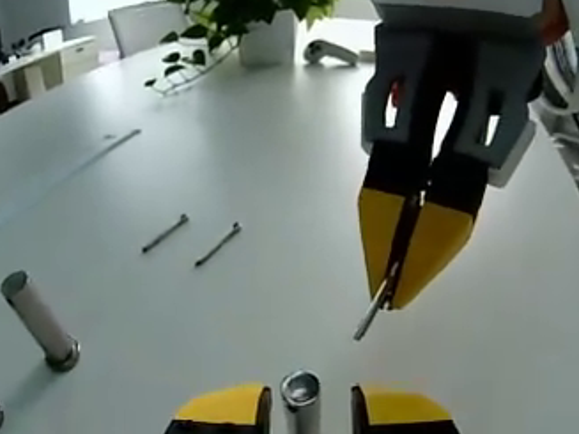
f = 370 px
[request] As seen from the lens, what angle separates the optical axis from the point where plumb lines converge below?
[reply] 55°
